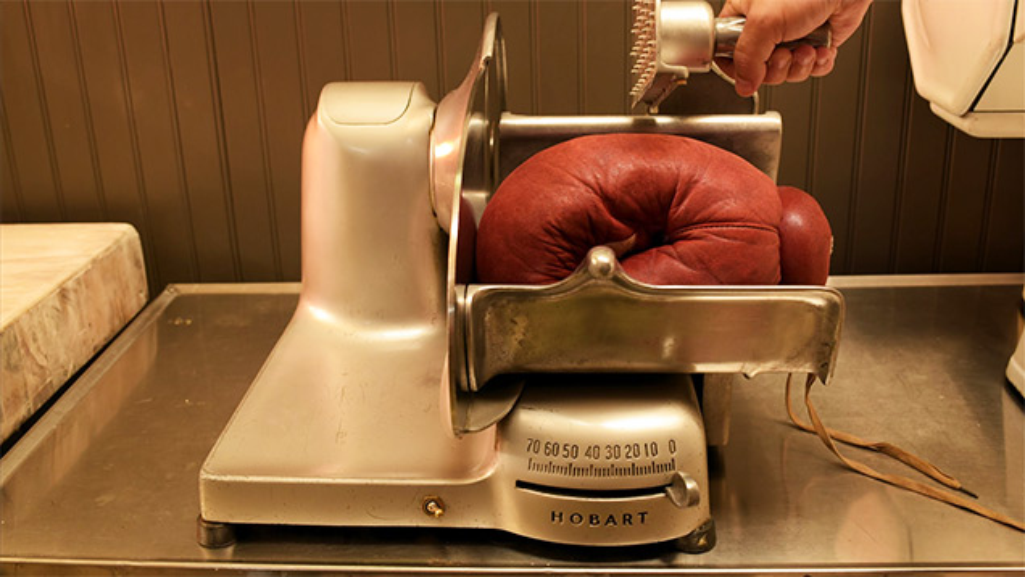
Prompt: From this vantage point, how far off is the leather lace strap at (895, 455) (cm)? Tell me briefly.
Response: About 147 centimetres from the camera.

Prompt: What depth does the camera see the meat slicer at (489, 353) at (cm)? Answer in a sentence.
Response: The meat slicer at (489, 353) sits about 126 centimetres away.

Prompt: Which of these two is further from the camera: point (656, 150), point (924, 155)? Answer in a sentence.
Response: Point (924, 155) is deeper.

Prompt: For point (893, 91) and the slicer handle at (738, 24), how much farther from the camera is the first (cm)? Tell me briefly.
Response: 51 centimetres behind.

